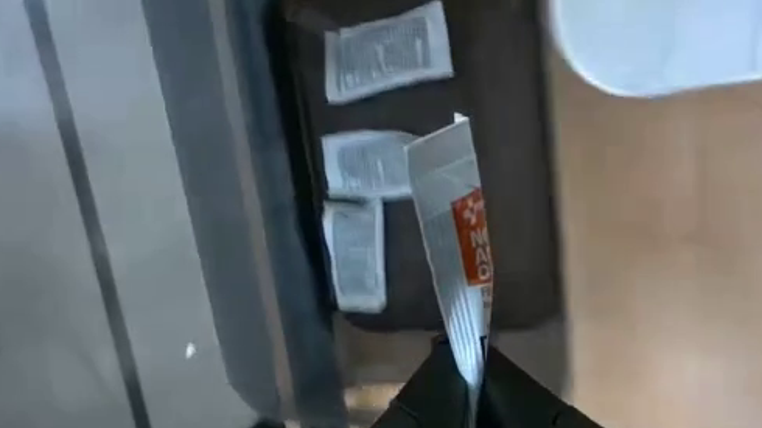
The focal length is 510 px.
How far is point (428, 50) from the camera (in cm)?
22.1
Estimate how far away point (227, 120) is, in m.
0.215
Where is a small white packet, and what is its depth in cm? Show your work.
Pixel: (387, 53)
Opposite edges: (326, 67), (446, 37)
Size in pixels = sqrt((446 - 326)^2 + (67 - 37)^2) = 124 px
Real size: about 5.7 cm
Depth = focal length * real size / size in pixels = 510 * 5.7 / 124 = 23.4 cm
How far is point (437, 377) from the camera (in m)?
0.085
